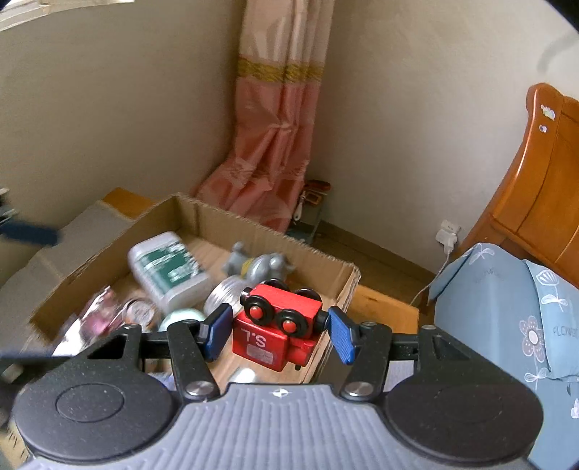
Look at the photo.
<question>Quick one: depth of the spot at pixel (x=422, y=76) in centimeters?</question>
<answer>68.2 centimeters</answer>
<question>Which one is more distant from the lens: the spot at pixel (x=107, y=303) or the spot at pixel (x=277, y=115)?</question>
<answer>the spot at pixel (x=277, y=115)</answer>
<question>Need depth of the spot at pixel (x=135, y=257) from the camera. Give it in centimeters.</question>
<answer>26.2 centimeters</answer>
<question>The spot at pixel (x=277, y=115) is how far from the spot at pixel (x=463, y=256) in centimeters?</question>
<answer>76.2 centimeters</answer>
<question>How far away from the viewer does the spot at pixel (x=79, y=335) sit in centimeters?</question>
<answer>16.9 centimeters</answer>
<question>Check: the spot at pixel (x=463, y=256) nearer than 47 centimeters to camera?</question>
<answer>no</answer>
